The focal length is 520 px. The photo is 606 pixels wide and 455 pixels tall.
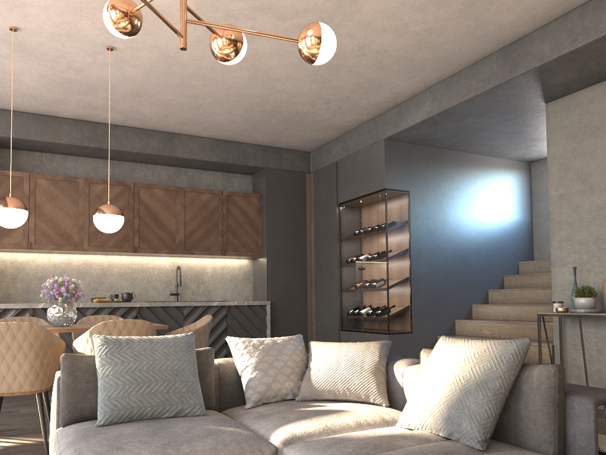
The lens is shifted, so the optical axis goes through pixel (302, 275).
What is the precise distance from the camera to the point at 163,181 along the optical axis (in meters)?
6.90

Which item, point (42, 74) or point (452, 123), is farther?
point (452, 123)

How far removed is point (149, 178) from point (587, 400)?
19.8 ft

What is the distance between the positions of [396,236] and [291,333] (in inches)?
83.0

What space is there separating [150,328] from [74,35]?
8.01 feet

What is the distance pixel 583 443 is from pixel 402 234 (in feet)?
13.6

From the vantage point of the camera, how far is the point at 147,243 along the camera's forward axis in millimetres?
6433

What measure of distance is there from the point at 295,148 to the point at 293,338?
453 cm

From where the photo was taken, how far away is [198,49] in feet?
14.4

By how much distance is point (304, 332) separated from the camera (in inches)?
283

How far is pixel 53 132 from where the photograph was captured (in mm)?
5873

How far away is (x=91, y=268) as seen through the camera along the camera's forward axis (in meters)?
6.44

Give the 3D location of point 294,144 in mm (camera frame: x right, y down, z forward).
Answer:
(-116, -1763, 7063)

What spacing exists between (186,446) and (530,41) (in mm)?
3981

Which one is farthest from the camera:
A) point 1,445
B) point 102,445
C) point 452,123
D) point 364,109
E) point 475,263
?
point 475,263

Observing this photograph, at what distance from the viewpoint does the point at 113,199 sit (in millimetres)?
6274

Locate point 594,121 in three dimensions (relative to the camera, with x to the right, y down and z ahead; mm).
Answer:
(2484, -1314, 4454)

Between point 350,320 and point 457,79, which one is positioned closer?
point 457,79

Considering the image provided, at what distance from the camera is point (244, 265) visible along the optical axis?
737 cm

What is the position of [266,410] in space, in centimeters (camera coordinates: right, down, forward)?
(-19, 71, 273)

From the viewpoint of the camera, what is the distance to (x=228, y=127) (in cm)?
632

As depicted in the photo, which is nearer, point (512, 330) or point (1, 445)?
point (1, 445)

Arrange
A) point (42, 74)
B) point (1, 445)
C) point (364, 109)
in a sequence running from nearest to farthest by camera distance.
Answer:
point (1, 445)
point (42, 74)
point (364, 109)
